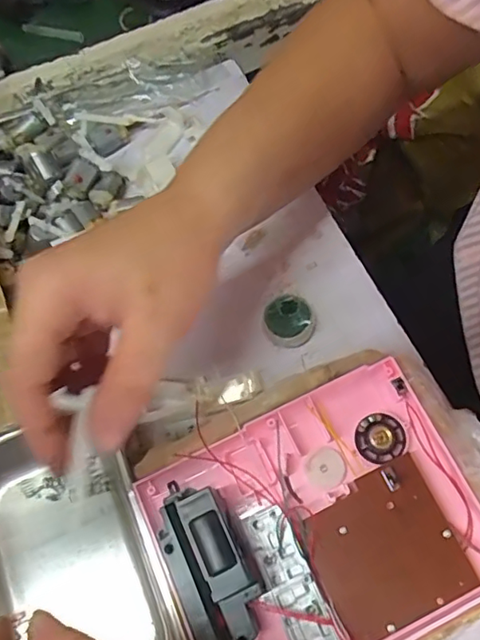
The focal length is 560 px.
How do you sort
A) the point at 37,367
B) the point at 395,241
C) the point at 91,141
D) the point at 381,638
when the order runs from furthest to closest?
the point at 395,241 → the point at 91,141 → the point at 381,638 → the point at 37,367

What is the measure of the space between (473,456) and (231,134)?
0.706 feet

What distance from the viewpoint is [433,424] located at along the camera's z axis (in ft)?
1.01

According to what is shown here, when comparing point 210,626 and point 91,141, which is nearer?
point 210,626

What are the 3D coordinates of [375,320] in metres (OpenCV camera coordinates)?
(0.091, 0.001, 0.366)

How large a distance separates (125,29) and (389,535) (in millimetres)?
456

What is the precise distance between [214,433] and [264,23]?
1.163 feet

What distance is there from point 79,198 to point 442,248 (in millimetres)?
336

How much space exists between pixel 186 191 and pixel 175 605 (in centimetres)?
20.4

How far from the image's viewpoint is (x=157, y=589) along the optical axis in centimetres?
29.5

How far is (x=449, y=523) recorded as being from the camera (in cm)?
29.2

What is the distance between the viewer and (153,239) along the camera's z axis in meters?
0.24

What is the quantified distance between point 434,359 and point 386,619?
0.30 m

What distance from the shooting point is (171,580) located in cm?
28.8

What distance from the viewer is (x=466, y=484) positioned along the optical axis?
293 millimetres

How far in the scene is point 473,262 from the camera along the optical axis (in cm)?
41.7

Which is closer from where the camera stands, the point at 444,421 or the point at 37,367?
the point at 37,367

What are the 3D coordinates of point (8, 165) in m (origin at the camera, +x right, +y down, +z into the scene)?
(-0.165, -0.111, 0.418)

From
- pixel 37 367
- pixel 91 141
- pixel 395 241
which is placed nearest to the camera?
pixel 37 367

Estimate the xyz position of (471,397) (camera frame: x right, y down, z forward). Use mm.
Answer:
(215, 72, 498)

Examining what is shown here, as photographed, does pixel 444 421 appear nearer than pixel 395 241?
Yes

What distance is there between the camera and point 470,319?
41.8cm

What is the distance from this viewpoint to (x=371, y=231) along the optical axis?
3.077 feet
